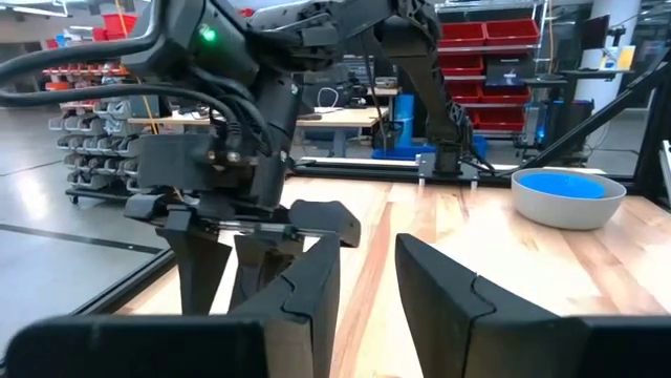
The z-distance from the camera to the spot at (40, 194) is 150.7 inches.
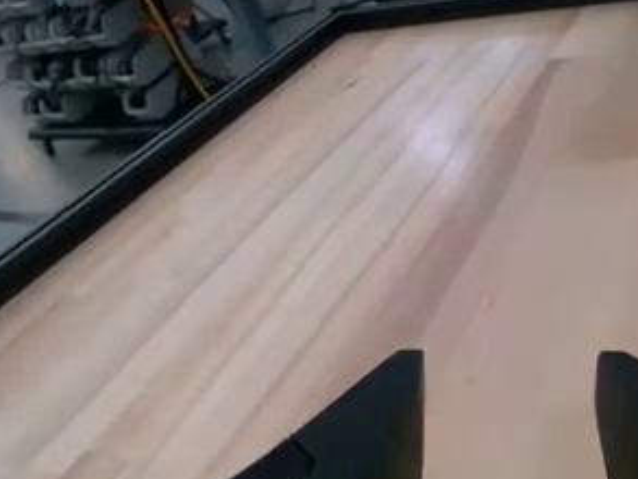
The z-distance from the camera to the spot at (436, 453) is 9.8 inches.
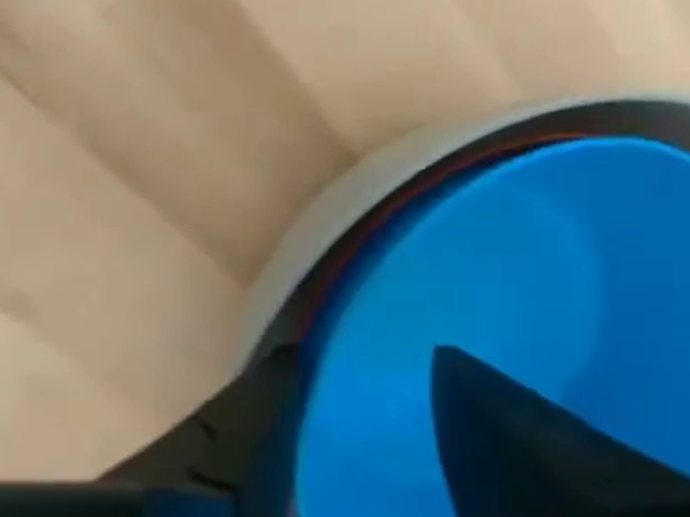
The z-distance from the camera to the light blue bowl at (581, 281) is 5.9 inches.
